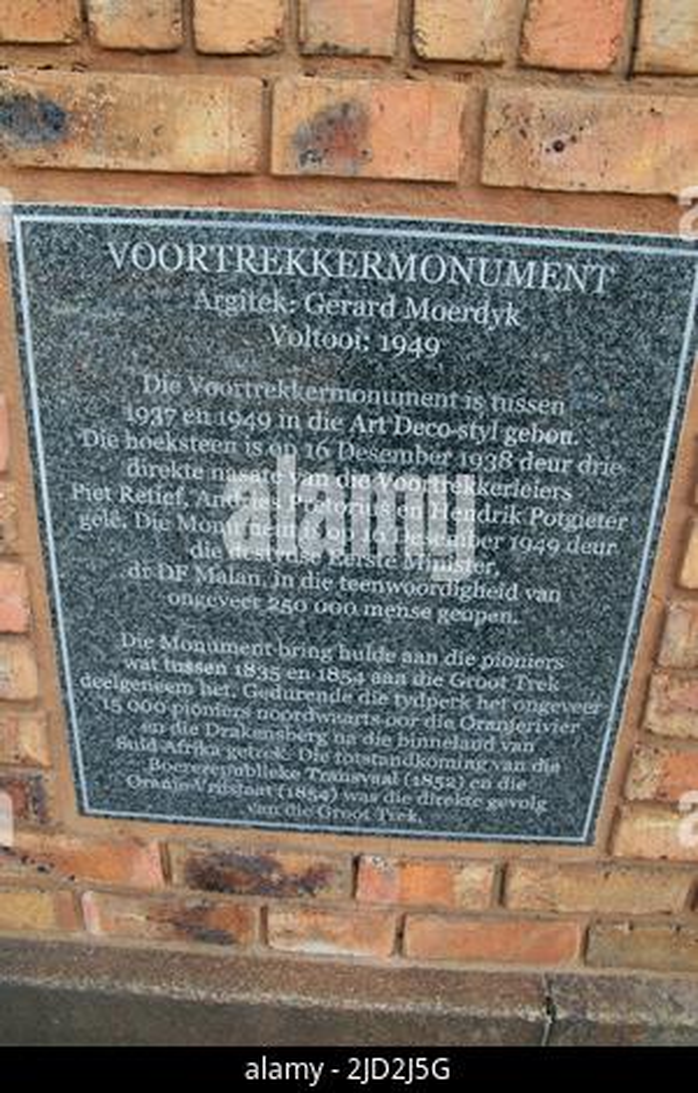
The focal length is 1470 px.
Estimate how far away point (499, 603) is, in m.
1.394
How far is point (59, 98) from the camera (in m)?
1.217
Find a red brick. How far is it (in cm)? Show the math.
Location: (368, 129)
Edge pixels: (275, 126), (459, 133)
Size in pixels = sqrt((459 - 275)**2 + (133 - 126)**2) = 184 px
True size ~ 15.2 cm
Depth = focal length * true size / size in pixels = 1470 * 15.2 / 184 = 121.4 cm
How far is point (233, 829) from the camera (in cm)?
154.1
